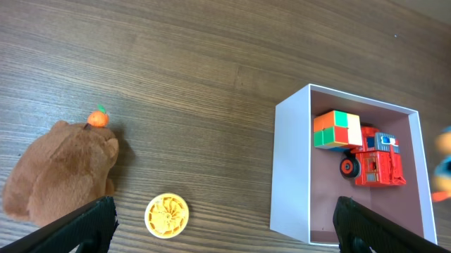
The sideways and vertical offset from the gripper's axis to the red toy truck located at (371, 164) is 22 cm right and 13 cm down.
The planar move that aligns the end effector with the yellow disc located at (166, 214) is 7 cm left and 14 cm down.
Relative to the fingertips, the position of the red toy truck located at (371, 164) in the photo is higher.
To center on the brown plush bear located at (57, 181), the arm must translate left.
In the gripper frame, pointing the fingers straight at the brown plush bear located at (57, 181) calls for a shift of 15 cm left and 6 cm down.
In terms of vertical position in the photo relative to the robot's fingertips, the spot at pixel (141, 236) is further down.
